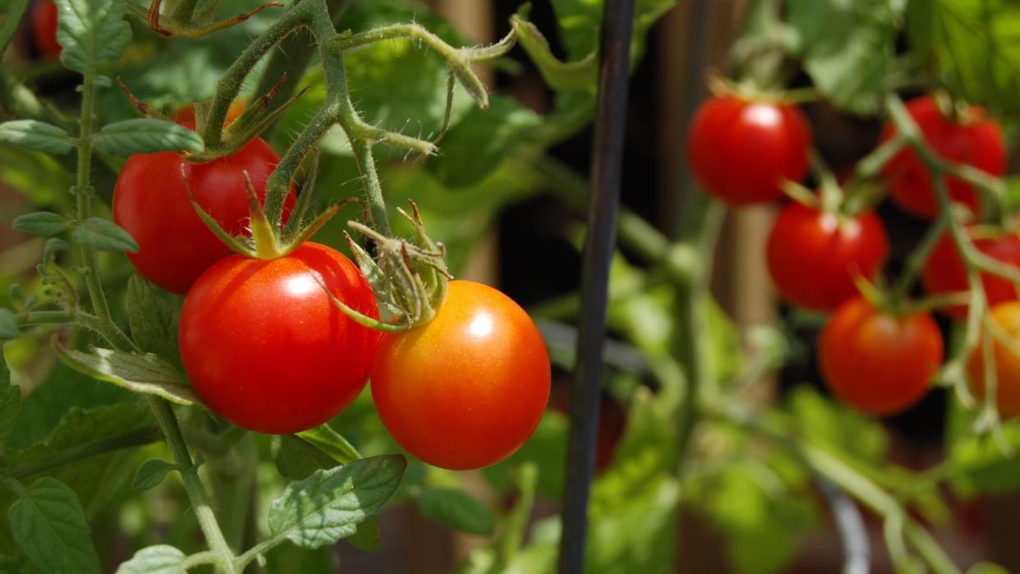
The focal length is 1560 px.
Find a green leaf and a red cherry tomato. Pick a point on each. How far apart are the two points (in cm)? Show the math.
Green leaf: at (133, 374), depth: about 22.7 cm
Red cherry tomato: at (277, 338), depth: about 23.1 cm
Offset across the image: about 2.1 cm
Depth offset = 23.1 - 22.7 = 0.4 cm
Total distance = sqrt(offset across the image^2 + depth offset^2) = sqrt(2.1^2 + 0.4^2) = 2.1 cm
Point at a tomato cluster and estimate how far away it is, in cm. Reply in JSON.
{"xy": [309, 337], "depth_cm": 23.2}
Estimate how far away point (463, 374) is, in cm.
23.7
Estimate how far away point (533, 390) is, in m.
0.24
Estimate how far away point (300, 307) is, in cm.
23.1
